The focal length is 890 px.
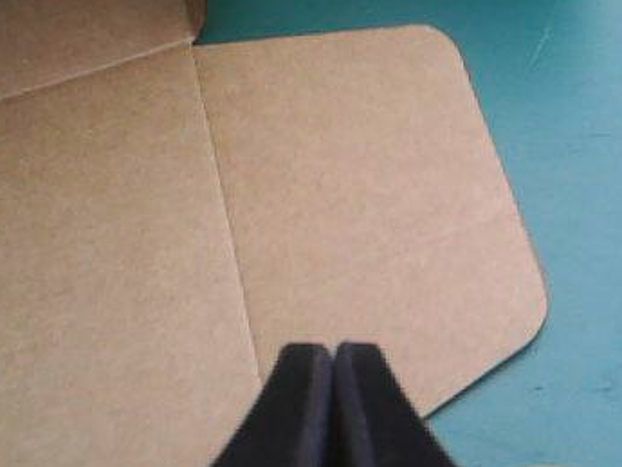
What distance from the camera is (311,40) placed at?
34.3cm

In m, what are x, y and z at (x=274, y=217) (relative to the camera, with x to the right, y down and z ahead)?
(-0.013, -0.006, 0.319)

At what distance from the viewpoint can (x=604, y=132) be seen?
12.17 inches

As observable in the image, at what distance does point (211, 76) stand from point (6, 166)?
0.281 feet

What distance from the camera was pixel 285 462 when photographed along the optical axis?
0.09m

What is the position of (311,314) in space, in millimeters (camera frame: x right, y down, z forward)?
(0, 27, 303)

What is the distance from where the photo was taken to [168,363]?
30.4 cm

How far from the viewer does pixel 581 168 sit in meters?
0.31

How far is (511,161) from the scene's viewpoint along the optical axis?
1.023ft

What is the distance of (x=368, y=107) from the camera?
1.078 feet

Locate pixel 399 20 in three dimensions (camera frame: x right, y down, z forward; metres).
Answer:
(0.034, -0.083, 0.340)

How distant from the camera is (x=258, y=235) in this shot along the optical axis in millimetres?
318

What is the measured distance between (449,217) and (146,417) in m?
0.12

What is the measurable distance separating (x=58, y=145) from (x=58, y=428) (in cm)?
10.7

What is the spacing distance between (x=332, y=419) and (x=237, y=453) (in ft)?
0.05

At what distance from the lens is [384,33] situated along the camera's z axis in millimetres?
338

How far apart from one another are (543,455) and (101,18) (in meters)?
0.23

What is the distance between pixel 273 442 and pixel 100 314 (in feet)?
0.76
